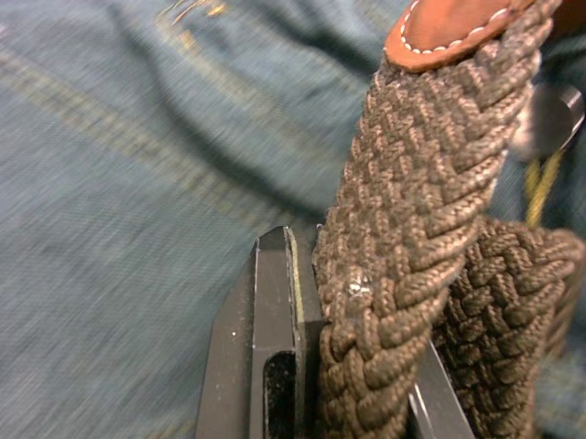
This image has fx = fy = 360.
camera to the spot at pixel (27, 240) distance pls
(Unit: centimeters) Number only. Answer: 9.5
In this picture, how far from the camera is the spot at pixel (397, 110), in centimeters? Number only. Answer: 6.2
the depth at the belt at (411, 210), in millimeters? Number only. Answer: 52
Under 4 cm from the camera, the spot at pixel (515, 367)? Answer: No
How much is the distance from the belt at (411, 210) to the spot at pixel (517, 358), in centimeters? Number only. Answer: 3.4
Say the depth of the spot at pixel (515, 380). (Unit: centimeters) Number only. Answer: 6.1
